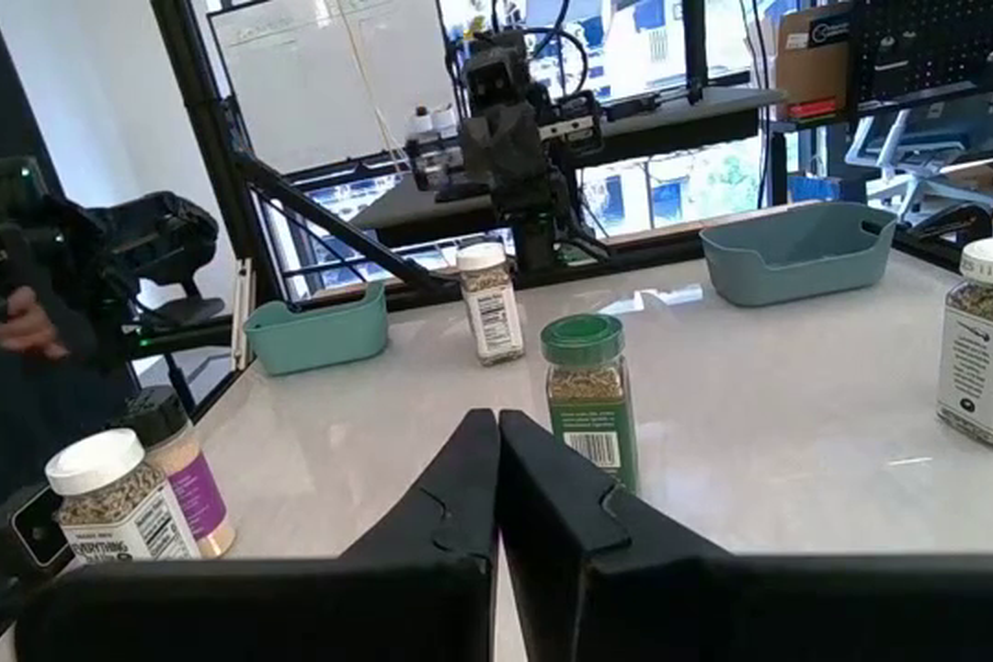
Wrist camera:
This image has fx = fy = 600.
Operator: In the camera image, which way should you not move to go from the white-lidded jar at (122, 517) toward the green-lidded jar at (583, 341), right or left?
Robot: left
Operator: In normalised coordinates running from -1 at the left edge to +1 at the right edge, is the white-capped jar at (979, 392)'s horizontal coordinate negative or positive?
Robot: positive
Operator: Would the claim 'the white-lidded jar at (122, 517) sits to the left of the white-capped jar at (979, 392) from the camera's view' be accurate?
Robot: yes
